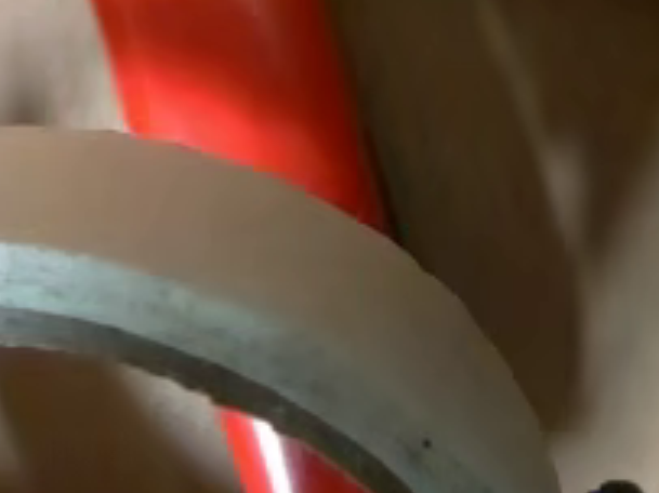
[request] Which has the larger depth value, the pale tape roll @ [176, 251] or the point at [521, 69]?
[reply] the point at [521, 69]
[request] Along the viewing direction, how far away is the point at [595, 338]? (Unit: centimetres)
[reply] 14.8 cm
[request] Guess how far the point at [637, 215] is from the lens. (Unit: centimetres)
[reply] 14.3 cm
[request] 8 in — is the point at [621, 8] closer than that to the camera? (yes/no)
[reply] yes
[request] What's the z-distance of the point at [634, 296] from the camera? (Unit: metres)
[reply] 0.146 m
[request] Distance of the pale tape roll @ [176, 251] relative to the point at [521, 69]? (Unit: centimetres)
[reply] 7.9 cm
